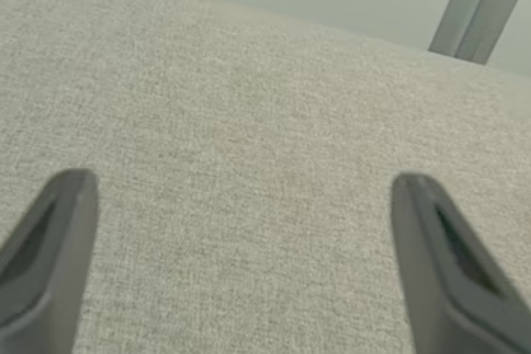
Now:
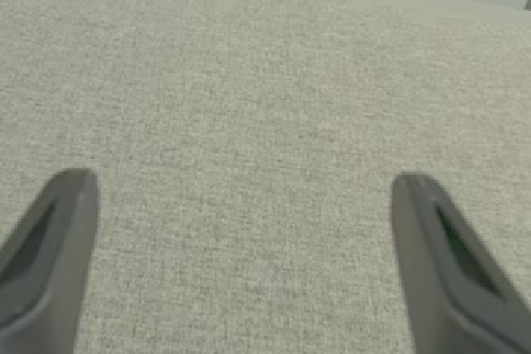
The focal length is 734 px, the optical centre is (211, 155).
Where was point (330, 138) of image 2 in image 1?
[190, 158]
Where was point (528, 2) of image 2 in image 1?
[431, 44]
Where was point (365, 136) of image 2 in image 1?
[224, 159]
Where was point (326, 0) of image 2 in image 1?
[216, 26]
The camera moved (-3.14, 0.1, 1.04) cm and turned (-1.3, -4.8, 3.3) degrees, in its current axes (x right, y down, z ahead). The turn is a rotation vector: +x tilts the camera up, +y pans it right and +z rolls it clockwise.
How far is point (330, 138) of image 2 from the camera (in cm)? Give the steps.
Same point in image 1: (190, 158)
Lens distortion: small
Without the rotation = (190, 158) rotated by (1.3, 4.8, -3.3) degrees = (251, 141)
Disparity in x = 251 - 330 = -79 px
Pixels from centre = 251 - 211 = 40 px
Depth = (focal length · move right - pixels from centre · move ahead) / disparity = (734 · (-3.14) - 40 · 1.04) / (-79) = (-2304.76 - 41.6) / (-79) = -2346.36 / (-79) = 29.7 cm
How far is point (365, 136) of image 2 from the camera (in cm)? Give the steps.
Same point in image 1: (224, 159)
Lens distortion: small
Without the rotation = (224, 159) rotated by (1.3, 4.8, -3.3) degrees = (285, 140)
Disparity in x = 285 - 365 = -80 px
Pixels from centre = 285 - 211 = 74 px
Depth = (focal length · move right - pixels from centre · move ahead) / disparity = (734 · (-3.14) - 74 · 1.04) / (-80) = (-2304.76 - 76.96) / (-80) = -2381.72 / (-80) = 29.8 cm
